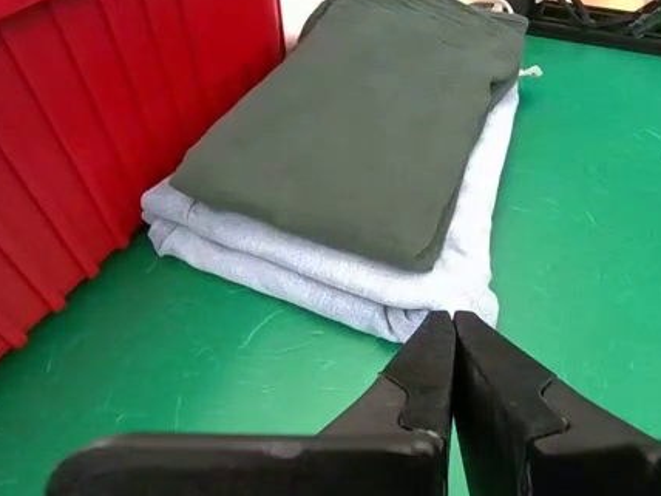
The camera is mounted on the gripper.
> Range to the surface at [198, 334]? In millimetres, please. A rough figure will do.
357 millimetres.
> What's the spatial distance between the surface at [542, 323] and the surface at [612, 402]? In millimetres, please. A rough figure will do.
67 millimetres.
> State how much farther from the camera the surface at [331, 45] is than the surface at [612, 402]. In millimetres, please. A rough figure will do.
107 millimetres.
